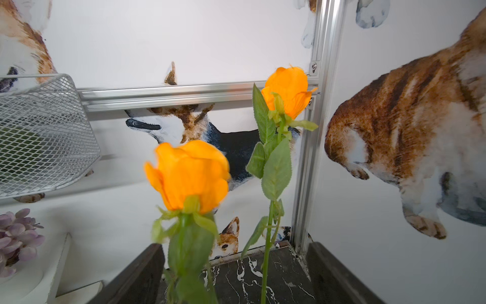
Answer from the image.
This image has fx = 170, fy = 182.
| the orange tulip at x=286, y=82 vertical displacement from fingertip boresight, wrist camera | 6.9 centimeters up. |
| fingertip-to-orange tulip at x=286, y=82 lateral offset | 5.5 centimeters right. |
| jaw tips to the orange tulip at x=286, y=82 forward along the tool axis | 14.1 centimeters. |
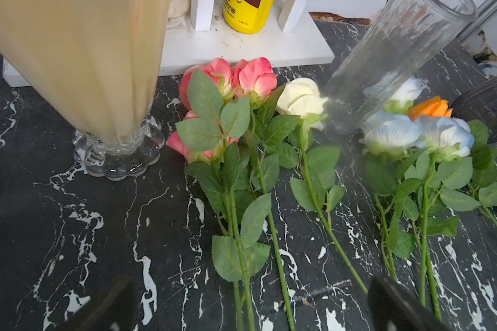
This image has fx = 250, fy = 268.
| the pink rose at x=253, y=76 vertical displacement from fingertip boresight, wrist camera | 2.1 centimeters up. |
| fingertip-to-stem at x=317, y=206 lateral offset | 7.7 centimeters right. |
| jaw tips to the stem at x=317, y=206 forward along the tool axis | 17.7 centimeters. |
